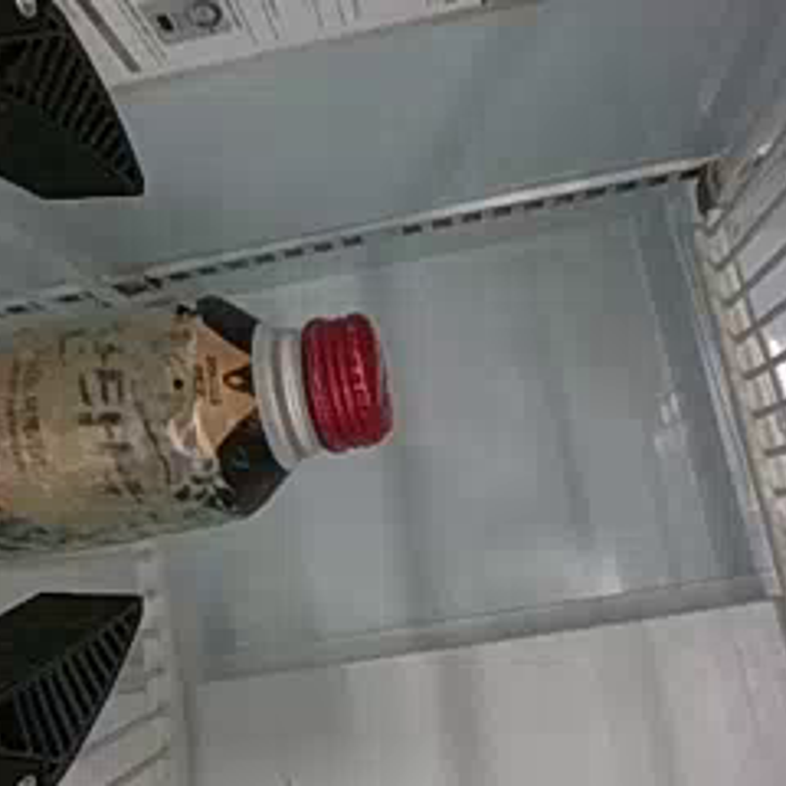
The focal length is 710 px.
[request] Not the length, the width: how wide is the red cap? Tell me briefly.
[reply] 0.02 meters wide.
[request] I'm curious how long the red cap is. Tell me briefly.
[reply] It measures roughly 0.03 meters.
